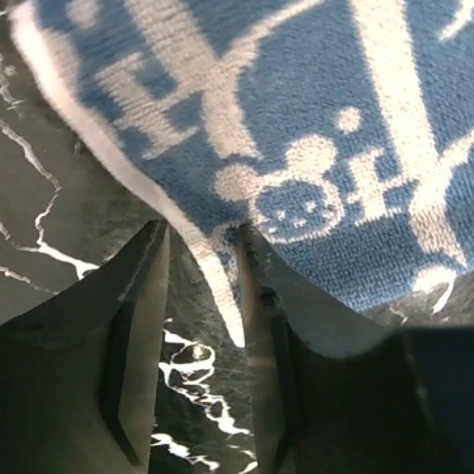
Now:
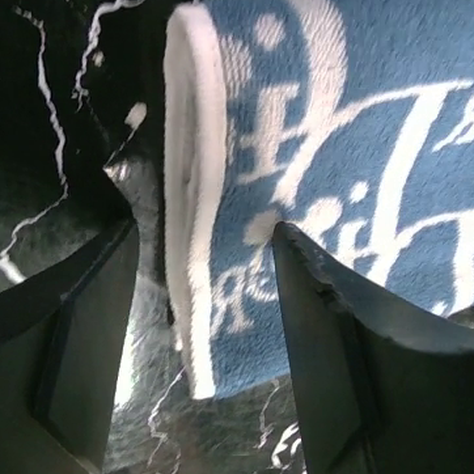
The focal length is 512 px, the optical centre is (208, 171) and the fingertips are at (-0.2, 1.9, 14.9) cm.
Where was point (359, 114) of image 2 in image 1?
[260, 46]
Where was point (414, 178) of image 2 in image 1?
[434, 81]
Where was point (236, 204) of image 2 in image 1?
[171, 174]
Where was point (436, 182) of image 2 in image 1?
out of view
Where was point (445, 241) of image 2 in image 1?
out of view
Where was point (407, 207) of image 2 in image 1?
[444, 116]
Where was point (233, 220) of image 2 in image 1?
[181, 189]
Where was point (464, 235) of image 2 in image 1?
out of view
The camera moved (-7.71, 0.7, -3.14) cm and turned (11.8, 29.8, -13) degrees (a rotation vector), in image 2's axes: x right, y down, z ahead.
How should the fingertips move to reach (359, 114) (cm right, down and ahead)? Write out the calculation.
Same point in image 1: (260, 46)
Lens distortion: small
With the camera's turn undone = (260, 46) rotated by (-11.8, -29.8, 13) degrees = (1, 134)
Shift in x = 1 - 359 = -358 px
Pixels from centre = 1 - 208 = -207 px
Depth = (focal length × move right - pixels from centre × move ahead) / shift = (512 × (-7.71) - (-207) × (-3.14)) / (-358) = (-3947.52 - 649.98) / (-358) = -4597.5 / (-358) = 12.8 cm
Right of the camera = (x - centre x) × depth / focal length = (359 - 208) × 12.8 / 512 = 3.8 cm
Down from the camera = (y - centre y) × depth / focal length = (114 - 171) × 12.8 / 512 = -1.4 cm
Offset = (right, down, depth) - fingertips = (3.8, -1.4, 12.8) - (-0.2, 1.9, 14.9) = (4.0, -3.3, -2.1) cm
Between the fingers? no
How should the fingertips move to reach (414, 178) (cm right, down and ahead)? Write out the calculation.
Same point in image 1: (434, 81)
Lens distortion: small
With the camera's turn undone = (434, 81) rotated by (-11.8, -29.8, 13) degrees = (156, 211)
Shift in x = 156 - 414 = -258 px
Pixels from centre = 156 - 208 = -52 px
Depth = (focal length × move right - pixels from centre × move ahead) / shift = (512 × (-7.71) - (-52) × (-3.14)) / (-258) = (-3947.52 - 163.28) / (-258) = -4110.8 / (-258) = 15.9 cm
Right of the camera = (x - centre x) × depth / focal length = (414 - 208) × 15.9 / 512 = 6.4 cm
Down from the camera = (y - centre y) × depth / focal length = (178 - 171) × 15.9 / 512 = 0.2 cm
Offset = (right, down, depth) - fingertips = (6.4, 0.2, 15.9) - (-0.2, 1.9, 14.9) = (6.6, -1.7, 1.0) cm
Between the fingers? no
